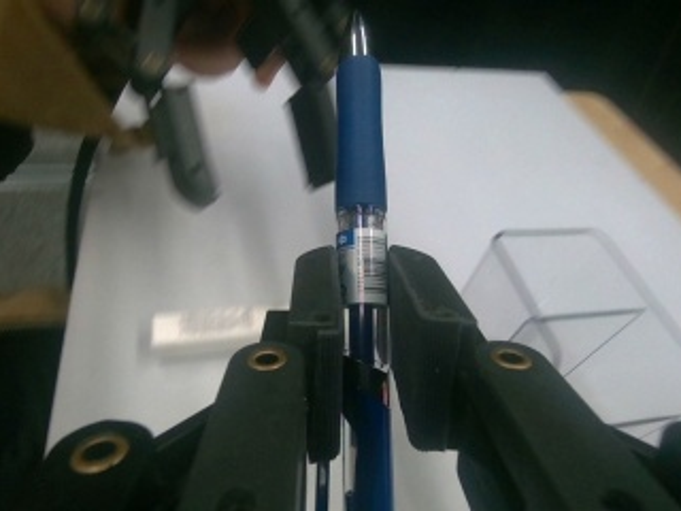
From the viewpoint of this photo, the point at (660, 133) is 57.2 inches away.
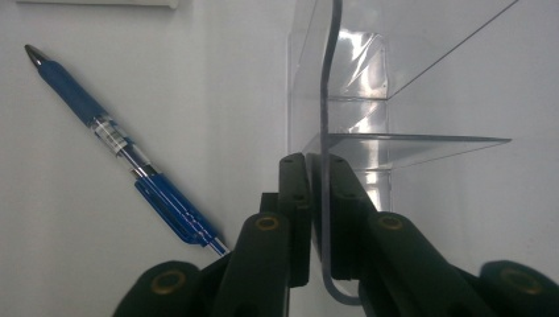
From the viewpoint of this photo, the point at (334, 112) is 6.5 inches away.
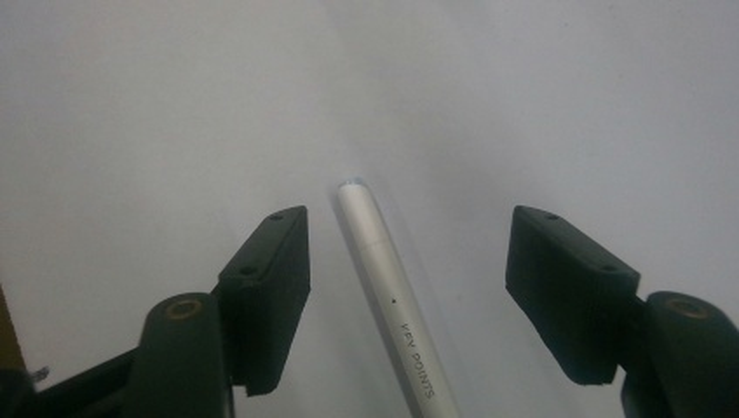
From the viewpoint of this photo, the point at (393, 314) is 5.6 inches away.
